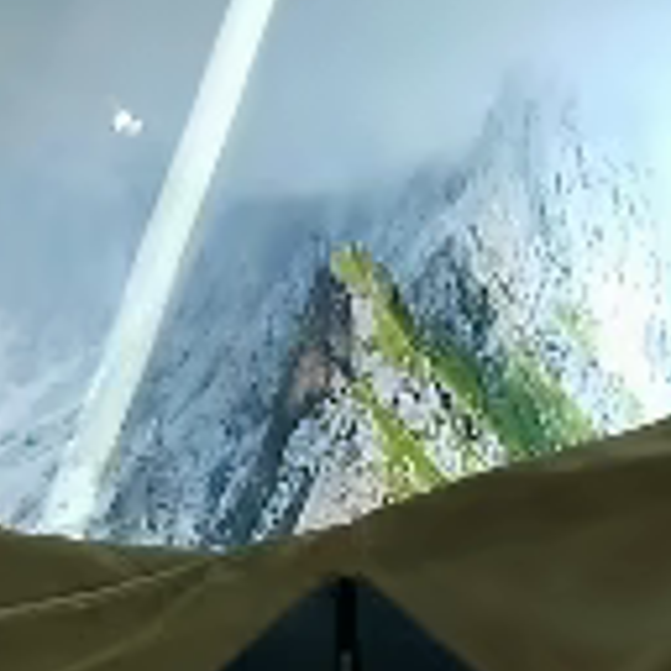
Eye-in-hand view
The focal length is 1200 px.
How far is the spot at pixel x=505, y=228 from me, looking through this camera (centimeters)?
65.3 cm.
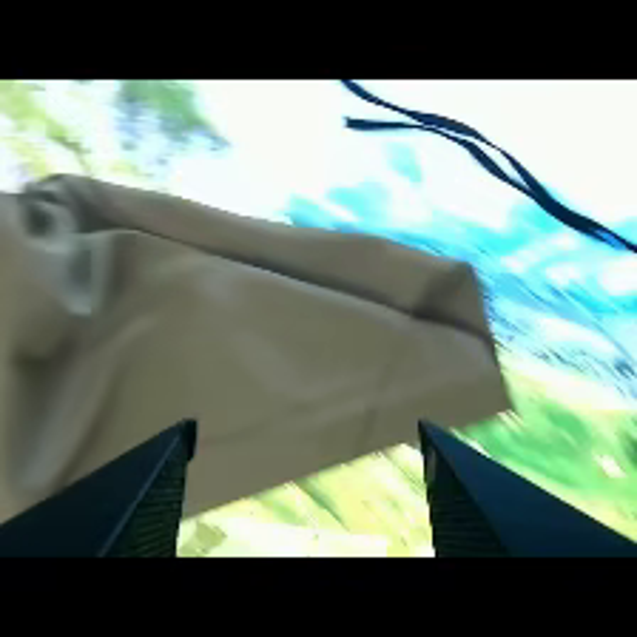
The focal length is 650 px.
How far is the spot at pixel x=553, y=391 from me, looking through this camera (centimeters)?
40.8 cm.
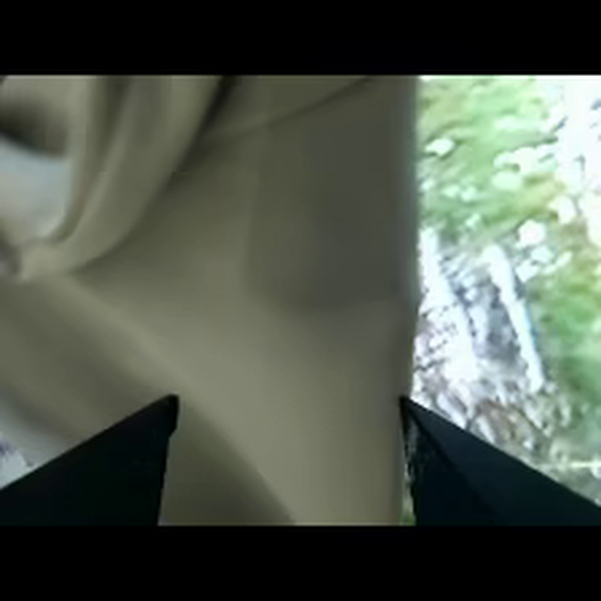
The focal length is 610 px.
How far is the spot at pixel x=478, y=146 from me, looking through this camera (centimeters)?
16.8 cm.
